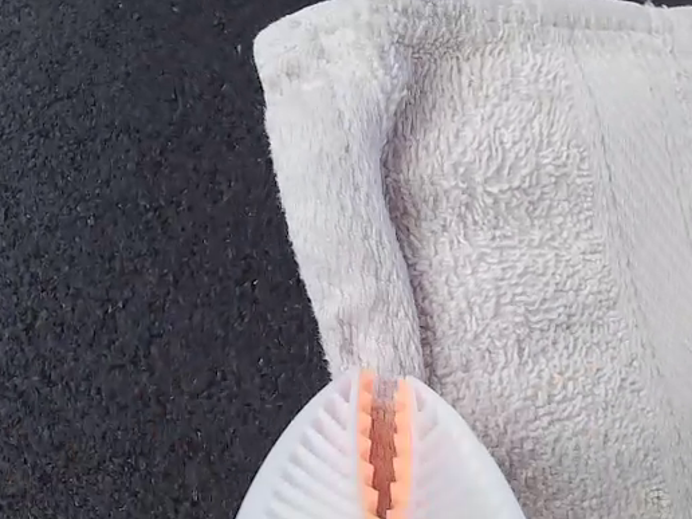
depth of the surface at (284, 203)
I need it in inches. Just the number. 4.9
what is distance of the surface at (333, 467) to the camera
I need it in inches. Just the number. 4.0
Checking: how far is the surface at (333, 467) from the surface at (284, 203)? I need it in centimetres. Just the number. 4.5
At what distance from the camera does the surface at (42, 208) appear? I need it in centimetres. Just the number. 12.1
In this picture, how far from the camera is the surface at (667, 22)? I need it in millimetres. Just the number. 141
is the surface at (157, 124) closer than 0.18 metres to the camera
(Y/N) Y
